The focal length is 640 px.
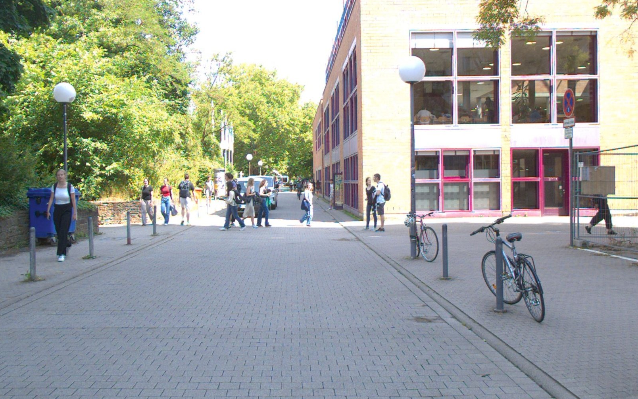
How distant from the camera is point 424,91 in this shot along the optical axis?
36.3 metres

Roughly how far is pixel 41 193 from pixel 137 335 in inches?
394

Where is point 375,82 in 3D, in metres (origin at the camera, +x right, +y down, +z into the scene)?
(2.34, -4.58, 26.21)

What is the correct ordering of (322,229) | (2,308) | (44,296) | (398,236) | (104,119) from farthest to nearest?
(104,119)
(322,229)
(398,236)
(44,296)
(2,308)

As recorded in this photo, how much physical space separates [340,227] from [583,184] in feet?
34.4

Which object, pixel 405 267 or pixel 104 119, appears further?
pixel 104 119

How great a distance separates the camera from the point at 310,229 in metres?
22.8

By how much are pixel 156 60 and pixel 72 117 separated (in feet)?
49.8

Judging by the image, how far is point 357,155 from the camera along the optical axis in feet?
97.0

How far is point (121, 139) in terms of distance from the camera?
2494 centimetres

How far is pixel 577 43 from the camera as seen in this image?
29.4 metres

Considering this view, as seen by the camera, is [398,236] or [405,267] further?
[398,236]

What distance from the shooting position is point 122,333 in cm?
671

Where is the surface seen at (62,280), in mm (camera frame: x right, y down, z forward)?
(-4051, 1225, 10092)

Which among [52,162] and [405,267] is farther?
[52,162]

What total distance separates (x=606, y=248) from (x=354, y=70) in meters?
18.6

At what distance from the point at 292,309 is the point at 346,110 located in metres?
26.7

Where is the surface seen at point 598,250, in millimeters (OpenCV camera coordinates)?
(5621, 971, 12975)

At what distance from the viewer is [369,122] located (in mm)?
26205

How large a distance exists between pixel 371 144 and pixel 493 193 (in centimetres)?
548

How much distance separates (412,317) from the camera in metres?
7.72

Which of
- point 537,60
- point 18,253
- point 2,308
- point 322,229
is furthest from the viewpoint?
point 537,60

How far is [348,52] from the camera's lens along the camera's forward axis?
32.0 meters
